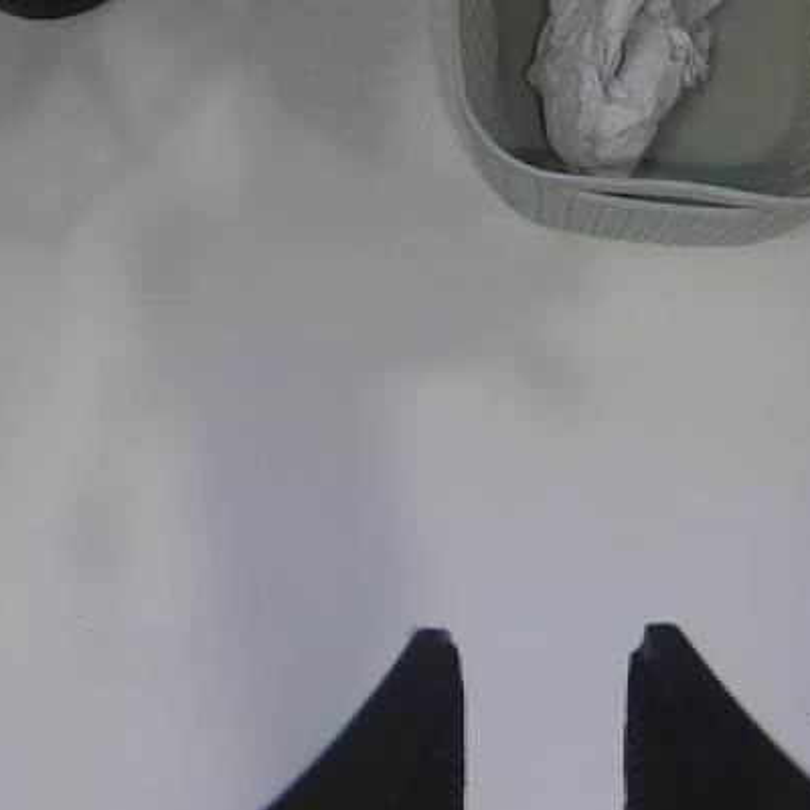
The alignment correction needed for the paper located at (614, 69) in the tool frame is 1.3 inches to the right and 1.9 inches up.
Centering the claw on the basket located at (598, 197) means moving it 0.9 inches to the right and 0.5 inches up.
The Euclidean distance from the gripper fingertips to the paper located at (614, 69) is 12.2 inches.
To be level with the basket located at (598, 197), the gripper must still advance 9.4 inches.
